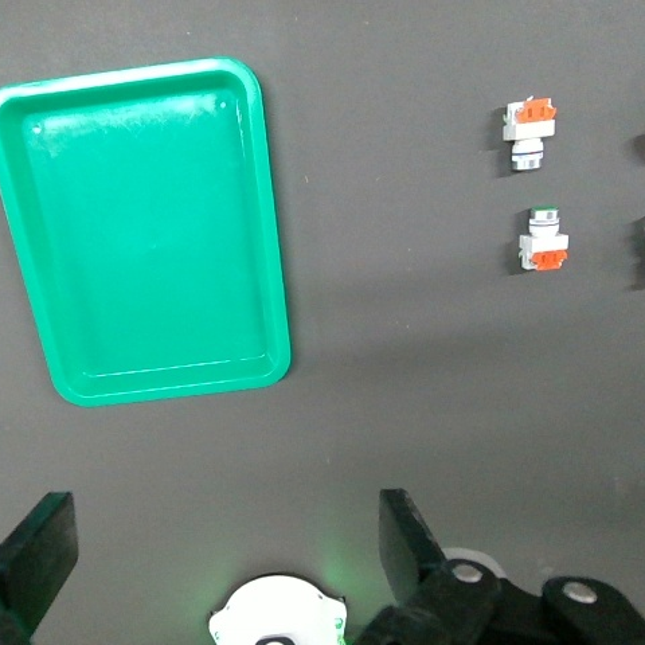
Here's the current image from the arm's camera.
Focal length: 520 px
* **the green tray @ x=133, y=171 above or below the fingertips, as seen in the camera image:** above
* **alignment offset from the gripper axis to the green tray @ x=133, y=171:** left by 0.121 m and up by 0.189 m
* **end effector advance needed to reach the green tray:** 0.380 m
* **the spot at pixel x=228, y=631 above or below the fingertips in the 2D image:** below
